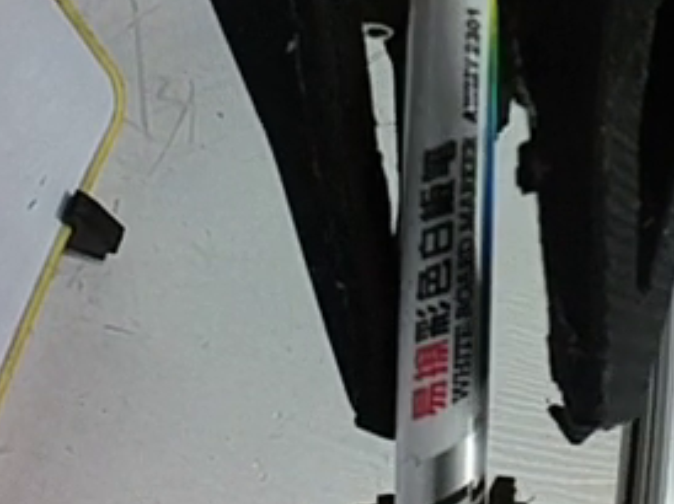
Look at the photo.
[request] If you measured from the camera, would pixel x=3, y=158 or pixel x=623, y=168 be closer?
[reply] pixel x=623, y=168
[request] If you measured from the camera, would pixel x=200, y=247 or pixel x=424, y=399 be closer?
[reply] pixel x=424, y=399
[request] If you measured from the camera, would the marker at x=446, y=173 or pixel x=60, y=50 be closer?
[reply] marker at x=446, y=173
[request] If you measured from the camera, would pixel x=6, y=1 or pixel x=279, y=97 be closer?
[reply] pixel x=279, y=97
[request] If I drew a straight line from the marker at x=446, y=173 to pixel x=60, y=50, how long would it be? Measure in mm.
[reply] 273
